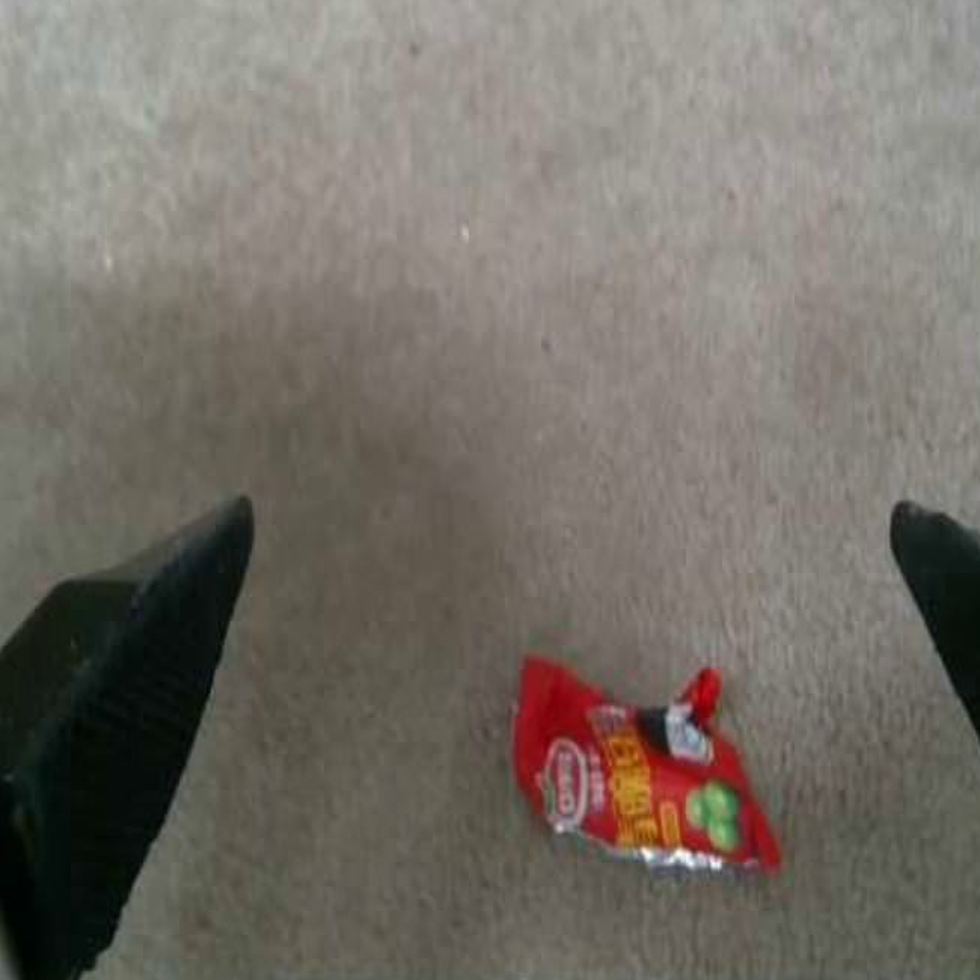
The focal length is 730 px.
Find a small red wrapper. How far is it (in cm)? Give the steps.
Pixel: (640, 790)
Opposite edges: (512, 754), (747, 773)
Size in the image = √((747 - 512)² + (773 - 754)²) = 236 px
Physical size ≈ 6.9 cm
Depth = focal length · physical size / size in the image = 730 · 6.9 / 236 = 21.3 cm
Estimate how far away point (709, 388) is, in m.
0.270
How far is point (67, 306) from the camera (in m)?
0.312
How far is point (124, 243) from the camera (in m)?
0.323
